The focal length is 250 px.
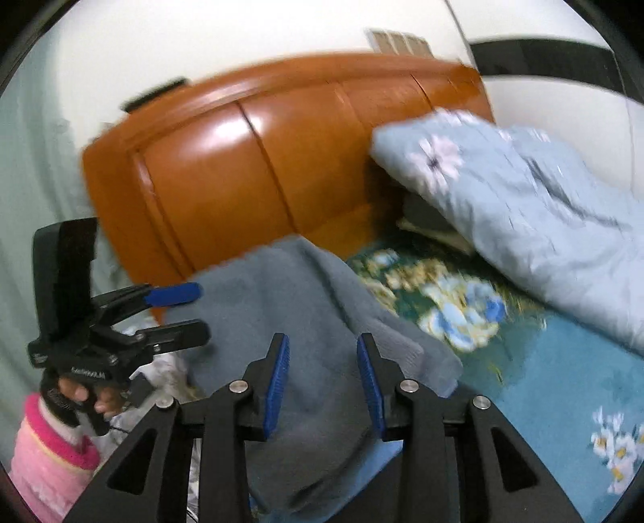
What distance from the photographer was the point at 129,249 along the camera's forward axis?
442mm

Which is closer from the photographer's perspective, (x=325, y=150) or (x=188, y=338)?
(x=188, y=338)

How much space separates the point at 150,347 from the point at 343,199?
0.581m

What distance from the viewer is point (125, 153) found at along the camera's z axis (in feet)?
1.244

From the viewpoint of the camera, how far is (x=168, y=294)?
211mm

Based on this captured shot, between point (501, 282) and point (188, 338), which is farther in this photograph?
point (501, 282)

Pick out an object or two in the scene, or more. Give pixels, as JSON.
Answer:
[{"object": "bedsheet", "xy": [543, 382]}]

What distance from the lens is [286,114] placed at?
49.9 centimetres

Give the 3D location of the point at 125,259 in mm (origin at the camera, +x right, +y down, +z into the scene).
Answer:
(-459, -41, 446)

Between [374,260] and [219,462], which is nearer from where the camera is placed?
[219,462]

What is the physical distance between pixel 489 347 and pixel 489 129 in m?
0.577

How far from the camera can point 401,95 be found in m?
0.611

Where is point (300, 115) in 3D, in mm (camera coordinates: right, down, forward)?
(-50, -395, 511)

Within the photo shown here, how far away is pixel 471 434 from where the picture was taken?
54 millimetres

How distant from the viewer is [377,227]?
714 millimetres

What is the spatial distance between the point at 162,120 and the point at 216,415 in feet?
2.042

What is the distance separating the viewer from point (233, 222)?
0.517 m

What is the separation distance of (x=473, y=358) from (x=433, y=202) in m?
0.334
